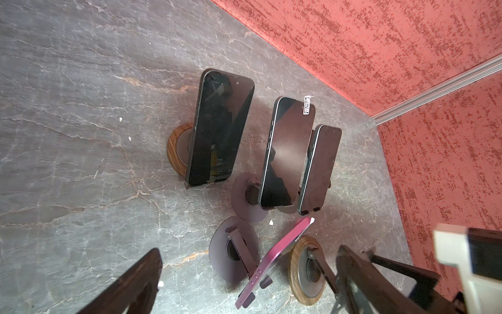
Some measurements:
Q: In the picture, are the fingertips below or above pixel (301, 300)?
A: above
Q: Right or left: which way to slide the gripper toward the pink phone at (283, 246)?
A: right
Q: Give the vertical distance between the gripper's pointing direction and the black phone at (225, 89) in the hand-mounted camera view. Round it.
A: up by 2 inches
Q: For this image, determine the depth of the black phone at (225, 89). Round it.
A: 8 inches
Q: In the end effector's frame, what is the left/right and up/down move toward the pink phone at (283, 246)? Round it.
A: right by 1 inch, then down by 2 inches
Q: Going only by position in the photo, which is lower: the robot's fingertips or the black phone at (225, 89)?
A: the robot's fingertips
